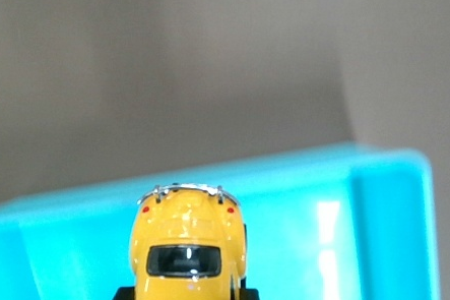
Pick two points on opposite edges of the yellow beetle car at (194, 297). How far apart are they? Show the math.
Physical size ≈ 3.7 cm
Endpoints: (135, 297), (238, 297)
Size in pixels = 238 - 135 = 103 px
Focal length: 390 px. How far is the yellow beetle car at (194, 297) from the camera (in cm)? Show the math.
Depth = focal length * physical size / size in pixels = 390 * 3.7 / 103 = 14.0 cm
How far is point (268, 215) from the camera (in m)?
0.33
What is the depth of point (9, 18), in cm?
30.4
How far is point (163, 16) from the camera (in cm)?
30.0
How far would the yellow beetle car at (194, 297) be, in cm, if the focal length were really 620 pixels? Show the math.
Depth = focal length * physical size / size in pixels = 620 * 3.7 / 103 = 22.3 cm
